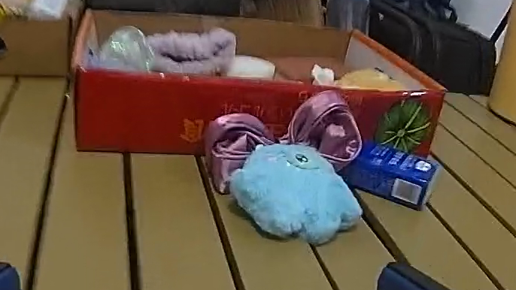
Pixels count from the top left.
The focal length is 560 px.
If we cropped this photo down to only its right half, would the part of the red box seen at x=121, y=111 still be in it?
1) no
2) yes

1) no

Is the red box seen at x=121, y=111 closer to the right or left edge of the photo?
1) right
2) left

2) left

